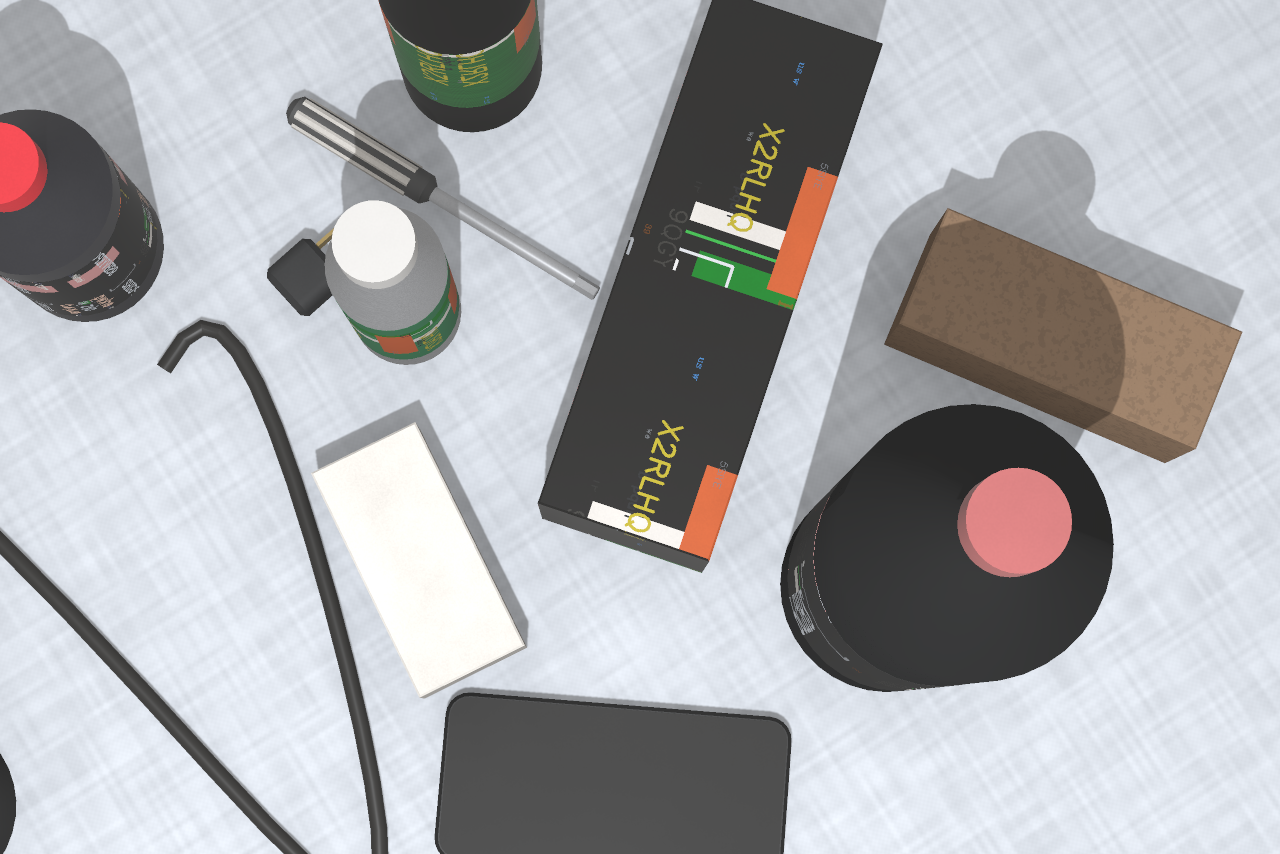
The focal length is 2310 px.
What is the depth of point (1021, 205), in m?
0.982
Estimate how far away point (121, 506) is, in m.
0.960
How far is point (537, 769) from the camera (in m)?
0.941
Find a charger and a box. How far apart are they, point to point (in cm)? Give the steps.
Charger: pixel (302, 275), depth ≈ 95.6 cm
Box: pixel (418, 560), depth ≈ 93.0 cm
Gap in the image plane ≈ 12.7 cm
Depth gap = 95.6 − 93.0 = 2.6 cm
Total distance = √(gap in the image plane² + depth gap²) = √(12.7² + 2.6²) = 13.0 cm
